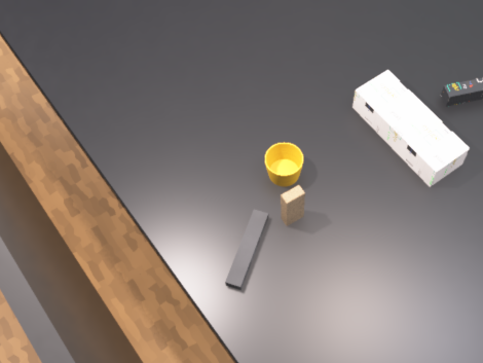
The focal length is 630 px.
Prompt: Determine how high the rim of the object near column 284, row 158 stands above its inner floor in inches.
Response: About 1.4 inches

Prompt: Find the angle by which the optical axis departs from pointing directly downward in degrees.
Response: About 30 deg

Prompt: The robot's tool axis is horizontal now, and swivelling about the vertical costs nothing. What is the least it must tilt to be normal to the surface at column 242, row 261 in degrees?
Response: About 90 deg

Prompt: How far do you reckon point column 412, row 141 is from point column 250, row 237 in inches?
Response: About 10.2 inches

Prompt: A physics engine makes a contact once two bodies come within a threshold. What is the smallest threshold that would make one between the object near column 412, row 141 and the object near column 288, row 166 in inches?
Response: About 4.9 inches

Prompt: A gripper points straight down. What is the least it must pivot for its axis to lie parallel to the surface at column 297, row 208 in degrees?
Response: About 0 deg

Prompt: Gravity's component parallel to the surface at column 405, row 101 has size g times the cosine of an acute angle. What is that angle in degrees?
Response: About 90 deg

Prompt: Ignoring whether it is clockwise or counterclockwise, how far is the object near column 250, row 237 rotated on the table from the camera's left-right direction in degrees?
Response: About 70 deg

